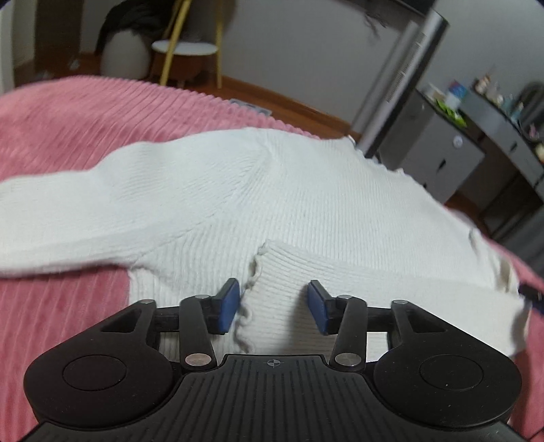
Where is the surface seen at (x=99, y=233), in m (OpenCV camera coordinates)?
(-0.110, 0.005, 0.135)

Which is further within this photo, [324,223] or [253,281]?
[324,223]

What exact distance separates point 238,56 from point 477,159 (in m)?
1.54

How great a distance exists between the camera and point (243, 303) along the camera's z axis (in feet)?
0.46

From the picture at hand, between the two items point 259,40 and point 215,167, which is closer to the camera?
point 215,167

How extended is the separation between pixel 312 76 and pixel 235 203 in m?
1.52

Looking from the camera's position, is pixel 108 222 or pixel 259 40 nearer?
pixel 108 222

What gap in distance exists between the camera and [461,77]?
1.00m

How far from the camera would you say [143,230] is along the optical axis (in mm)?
150

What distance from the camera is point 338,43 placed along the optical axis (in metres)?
1.18

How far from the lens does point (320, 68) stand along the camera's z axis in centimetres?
133.6

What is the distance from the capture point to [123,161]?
0.584 feet

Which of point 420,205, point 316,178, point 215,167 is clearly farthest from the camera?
point 420,205

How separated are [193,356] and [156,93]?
0.32 m

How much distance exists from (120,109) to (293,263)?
10.03 inches

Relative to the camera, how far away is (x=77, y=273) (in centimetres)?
12.9

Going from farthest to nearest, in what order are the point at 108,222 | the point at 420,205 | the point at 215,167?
the point at 420,205 > the point at 215,167 > the point at 108,222

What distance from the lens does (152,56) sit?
3.985 ft

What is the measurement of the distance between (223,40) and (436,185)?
154.9 cm

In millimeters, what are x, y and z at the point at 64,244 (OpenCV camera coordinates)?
(-131, 12, 121)

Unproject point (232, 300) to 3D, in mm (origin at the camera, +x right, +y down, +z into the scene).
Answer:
(-19, 36, 118)

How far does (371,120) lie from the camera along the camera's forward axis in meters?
1.39

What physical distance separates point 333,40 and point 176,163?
4.915 feet
